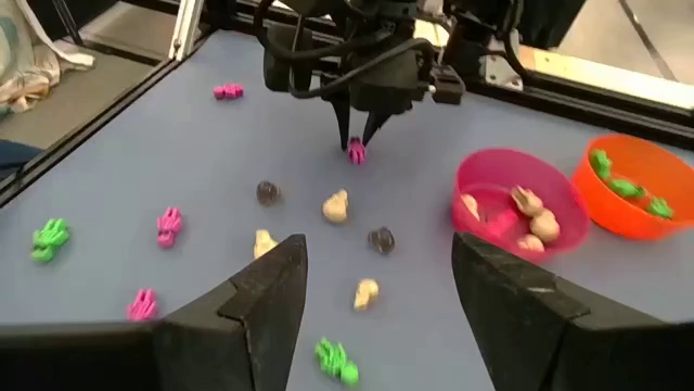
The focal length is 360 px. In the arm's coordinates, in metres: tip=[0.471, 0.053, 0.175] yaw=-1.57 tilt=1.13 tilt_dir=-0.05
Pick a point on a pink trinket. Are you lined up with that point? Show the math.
Pink trinket: at (143, 307)
Going straight down, the gripper lands: below the image
Offset right in the image ≈ -0.136 m
Offset up in the image ≈ 0.051 m
Image right, in the arm's axes = (cos(yaw), sin(yaw)) = (cos(-1.57), sin(-1.57)) = (0.001, -1.000)
Image up, in the arm's axes = (-sin(yaw), cos(yaw)) = (1.000, 0.001)
Move = offset right * image right + offset up * image up = -0.136 * (0.001, -1.000) + 0.051 * (1.000, 0.001) = (0.051, 0.136) m
New position = tip + move = (0.471, 0.053) + (0.051, 0.136) = (0.522, 0.189) m
Length of the move = sqrt(0.051^2 + 0.136^2) = 0.145 m
Lined up (within 0.02 m)? 0.145 >= 0.02, so no
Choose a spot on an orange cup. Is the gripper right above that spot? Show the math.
Orange cup: at (644, 163)
Going straight down, the gripper lands: below the image
Offset right in the image ≈ 0.331 m
Offset up in the image ≈ 0.226 m
Image right, in the arm's axes = (cos(yaw), sin(yaw)) = (cos(-1.57), sin(-1.57)) = (0.001, -1.000)
Image up, in the arm's axes = (-sin(yaw), cos(yaw)) = (1.000, 0.001)
Move = offset right * image right + offset up * image up = 0.331 * (0.001, -1.000) + 0.226 * (1.000, 0.001) = (0.226, -0.331) m
New position = tip + move = (0.471, 0.053) + (0.226, -0.331) = (0.697, -0.278) m
Length of the move = sqrt(0.226^2 + (-0.331)^2) = 0.401 m
Lined up (within 0.02 m)? 0.401 >= 0.02, so no
